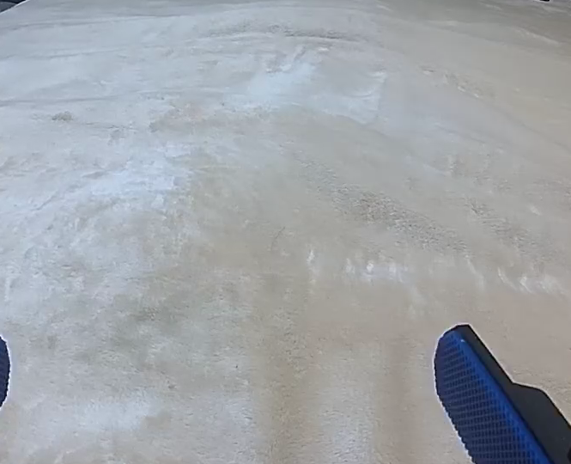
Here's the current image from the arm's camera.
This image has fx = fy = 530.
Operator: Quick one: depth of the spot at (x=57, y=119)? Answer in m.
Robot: about 0.450 m
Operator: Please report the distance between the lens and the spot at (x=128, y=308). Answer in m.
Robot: about 0.278 m
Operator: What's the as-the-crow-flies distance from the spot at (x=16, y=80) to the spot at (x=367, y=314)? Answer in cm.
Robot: about 50.6 cm
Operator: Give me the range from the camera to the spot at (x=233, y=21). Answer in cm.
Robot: about 71.3 cm
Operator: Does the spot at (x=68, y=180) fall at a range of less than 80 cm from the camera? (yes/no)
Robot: yes
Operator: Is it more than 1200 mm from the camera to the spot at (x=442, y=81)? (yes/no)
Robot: no
